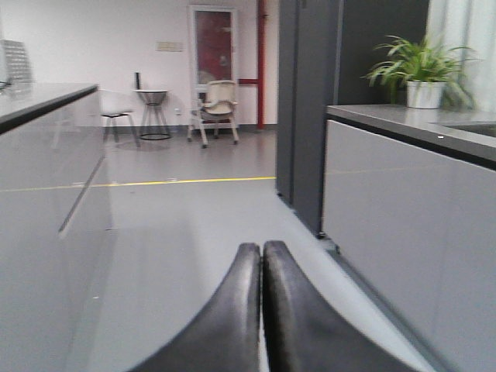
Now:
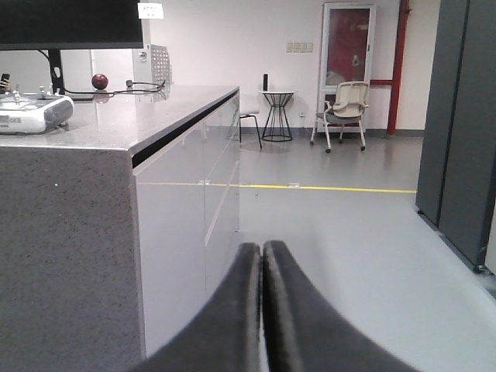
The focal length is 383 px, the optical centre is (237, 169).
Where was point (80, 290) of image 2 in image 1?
out of view
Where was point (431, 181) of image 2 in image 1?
[285, 167]
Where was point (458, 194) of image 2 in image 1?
[304, 175]
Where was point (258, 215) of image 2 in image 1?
[132, 213]
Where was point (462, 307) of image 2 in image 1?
[308, 268]
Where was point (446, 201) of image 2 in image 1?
[296, 183]
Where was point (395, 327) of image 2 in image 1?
hidden
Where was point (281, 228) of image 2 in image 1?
[155, 222]
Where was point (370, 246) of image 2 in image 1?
[236, 229]
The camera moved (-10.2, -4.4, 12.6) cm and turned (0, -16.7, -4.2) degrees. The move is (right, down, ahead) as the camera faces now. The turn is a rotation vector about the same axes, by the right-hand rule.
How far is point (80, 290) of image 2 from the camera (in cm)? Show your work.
Match in image 1: out of view, so can't triangulate
Estimated depth ≈ 68.6 cm
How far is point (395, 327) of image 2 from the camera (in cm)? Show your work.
Match in image 1: hidden, so can't triangulate
Estimated depth ≈ 166.6 cm
